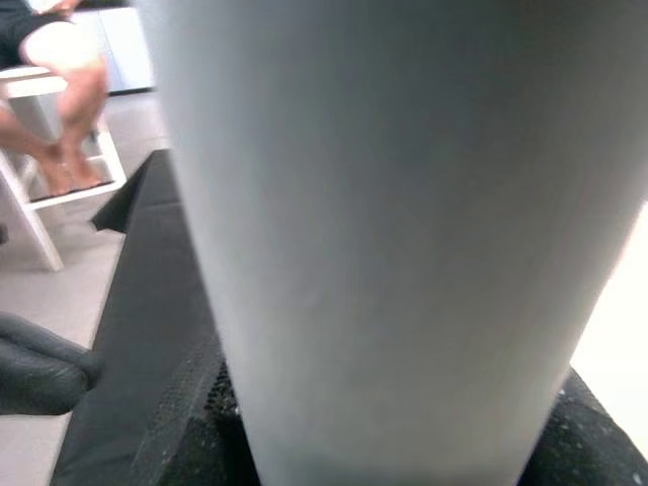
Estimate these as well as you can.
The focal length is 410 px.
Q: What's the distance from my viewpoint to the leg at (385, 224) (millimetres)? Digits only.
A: 43
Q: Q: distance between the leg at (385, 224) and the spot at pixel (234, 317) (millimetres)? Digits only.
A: 27
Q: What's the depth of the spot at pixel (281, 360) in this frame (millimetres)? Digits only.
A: 56
